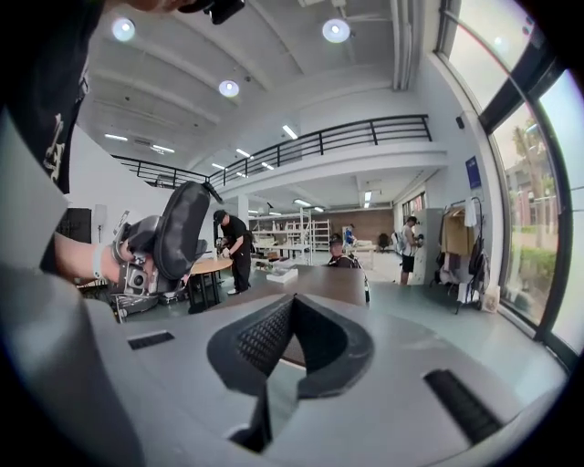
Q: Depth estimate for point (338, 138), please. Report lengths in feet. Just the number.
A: 9.8
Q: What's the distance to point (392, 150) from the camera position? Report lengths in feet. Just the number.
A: 7.3
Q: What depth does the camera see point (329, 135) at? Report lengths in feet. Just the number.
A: 10.0
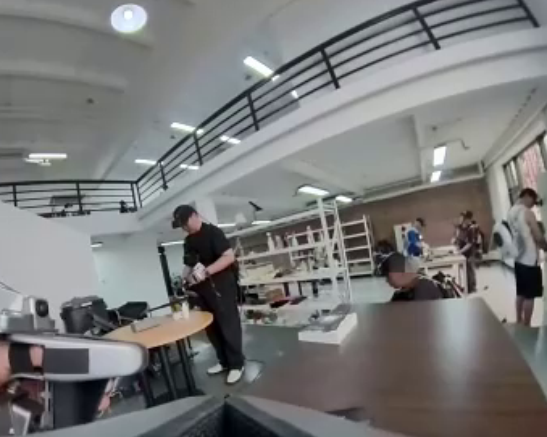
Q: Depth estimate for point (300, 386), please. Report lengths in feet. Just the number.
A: 2.0
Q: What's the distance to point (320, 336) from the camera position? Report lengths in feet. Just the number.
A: 3.0
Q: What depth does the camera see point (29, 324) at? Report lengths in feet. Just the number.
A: 0.4
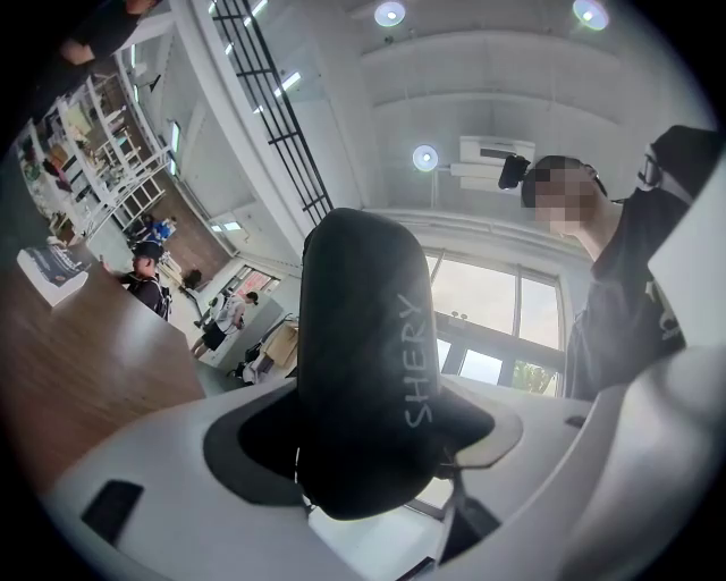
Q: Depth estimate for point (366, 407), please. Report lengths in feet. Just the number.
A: 0.2
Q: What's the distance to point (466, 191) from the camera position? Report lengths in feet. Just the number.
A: 10.5
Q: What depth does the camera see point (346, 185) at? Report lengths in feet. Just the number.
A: 12.3
